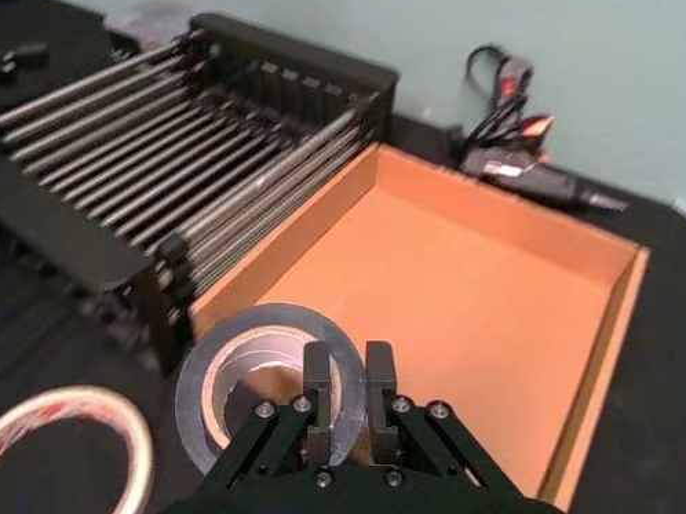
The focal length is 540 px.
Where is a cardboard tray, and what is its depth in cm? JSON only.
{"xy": [500, 298], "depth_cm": 35.6}
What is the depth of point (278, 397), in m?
0.288
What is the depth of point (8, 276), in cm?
36.7
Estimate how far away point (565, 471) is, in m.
0.234
